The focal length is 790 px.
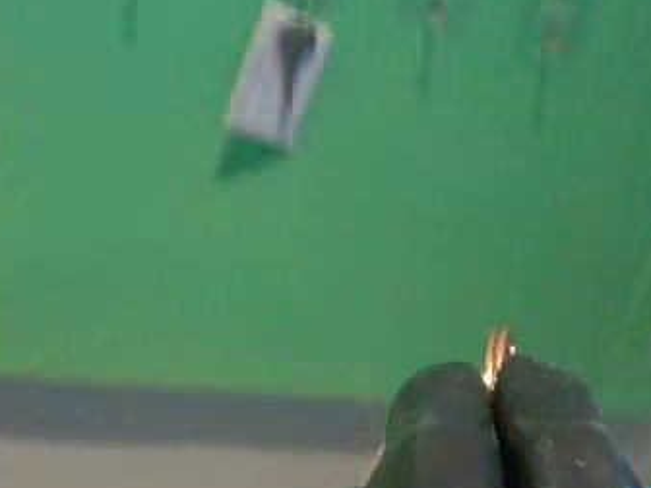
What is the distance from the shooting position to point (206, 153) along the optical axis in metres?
0.481

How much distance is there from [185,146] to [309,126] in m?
0.073

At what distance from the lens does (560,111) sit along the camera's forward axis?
52.6 centimetres

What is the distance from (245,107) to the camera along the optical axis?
1.560 feet

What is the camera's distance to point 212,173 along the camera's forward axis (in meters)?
0.486

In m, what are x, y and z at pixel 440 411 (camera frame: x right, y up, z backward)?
(0.011, -0.017, -0.077)

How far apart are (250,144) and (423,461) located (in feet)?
1.401

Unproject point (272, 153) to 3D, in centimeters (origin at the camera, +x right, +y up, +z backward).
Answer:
(-3.0, 5.3, -48.9)

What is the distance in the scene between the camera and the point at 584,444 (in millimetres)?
70

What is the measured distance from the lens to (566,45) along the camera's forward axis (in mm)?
509

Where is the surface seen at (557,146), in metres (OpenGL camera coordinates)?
(0.159, 0.067, -0.536)

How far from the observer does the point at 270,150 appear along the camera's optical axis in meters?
0.488

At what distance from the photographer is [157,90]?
462 mm

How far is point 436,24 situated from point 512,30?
51mm

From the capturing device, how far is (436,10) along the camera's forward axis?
0.480 meters

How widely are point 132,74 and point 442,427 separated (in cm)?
41.4
